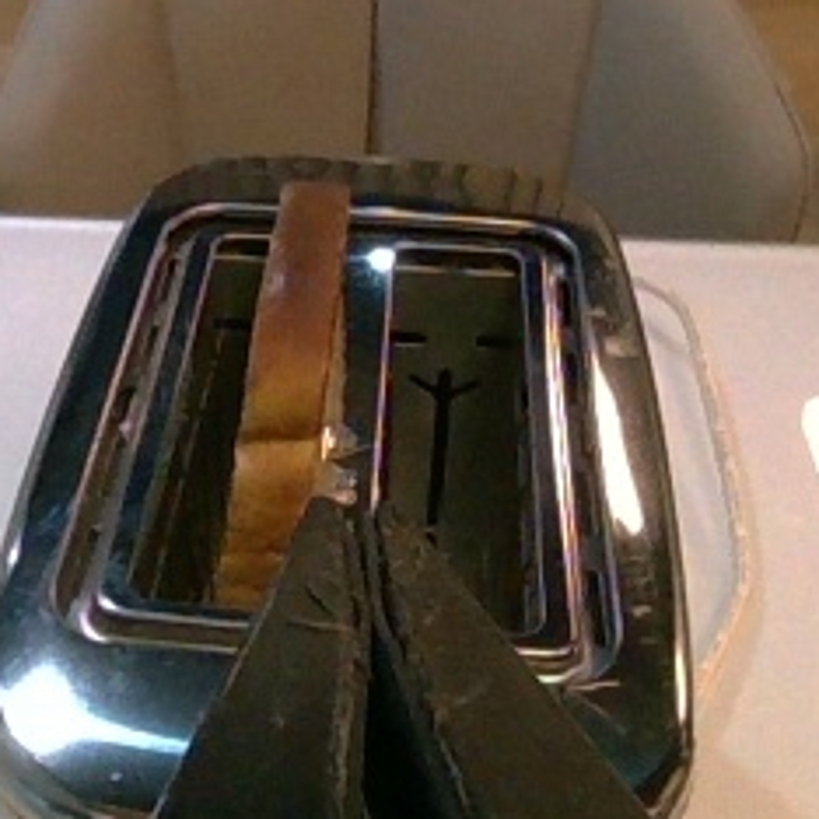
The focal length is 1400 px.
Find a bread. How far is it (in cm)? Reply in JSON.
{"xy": [292, 323], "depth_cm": 33.2}
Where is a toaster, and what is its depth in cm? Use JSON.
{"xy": [621, 533], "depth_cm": 31.5}
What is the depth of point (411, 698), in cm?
7.9
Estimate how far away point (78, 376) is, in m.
0.369
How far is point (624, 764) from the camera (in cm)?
26.6
